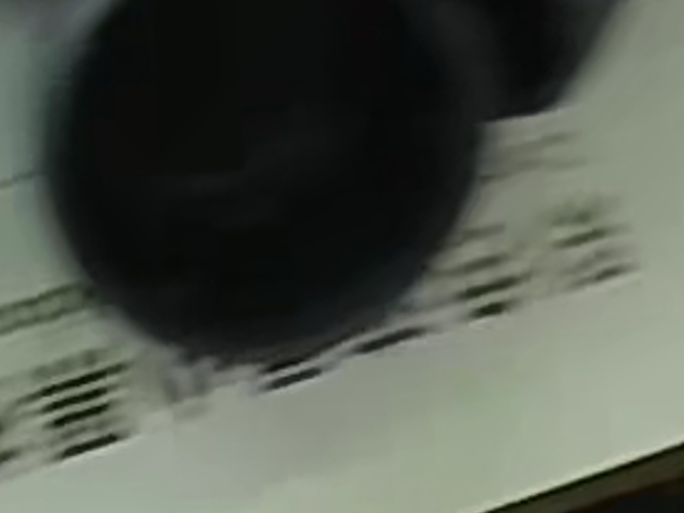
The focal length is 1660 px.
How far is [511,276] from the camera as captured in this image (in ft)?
0.833

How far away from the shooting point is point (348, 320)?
0.227 meters

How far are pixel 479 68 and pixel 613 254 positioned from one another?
0.049m

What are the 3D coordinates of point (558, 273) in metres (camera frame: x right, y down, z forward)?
(0.033, 0.003, 0.255)

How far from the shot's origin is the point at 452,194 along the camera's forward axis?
0.744 feet

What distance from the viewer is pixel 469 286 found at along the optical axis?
0.253 m

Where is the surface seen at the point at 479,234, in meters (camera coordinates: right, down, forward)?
(0.021, -0.003, 0.254)

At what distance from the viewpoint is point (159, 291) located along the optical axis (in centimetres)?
21.7

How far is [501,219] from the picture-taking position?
25.6 centimetres

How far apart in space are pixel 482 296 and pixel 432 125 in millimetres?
37

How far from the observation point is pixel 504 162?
25.8cm

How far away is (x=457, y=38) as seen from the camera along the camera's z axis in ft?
0.723

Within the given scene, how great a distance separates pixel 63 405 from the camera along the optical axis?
0.240 m

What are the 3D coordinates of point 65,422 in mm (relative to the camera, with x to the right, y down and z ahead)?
(-40, 24, 240)
